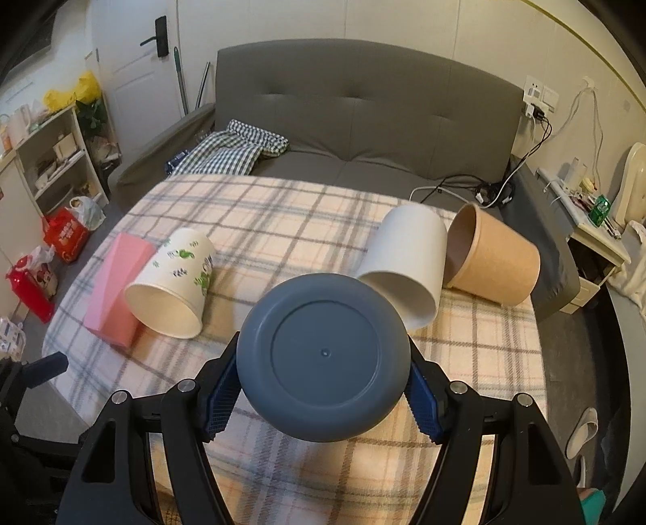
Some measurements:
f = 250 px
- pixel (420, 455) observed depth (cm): 13.7
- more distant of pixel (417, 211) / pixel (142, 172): pixel (142, 172)
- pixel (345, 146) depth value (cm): 79.7
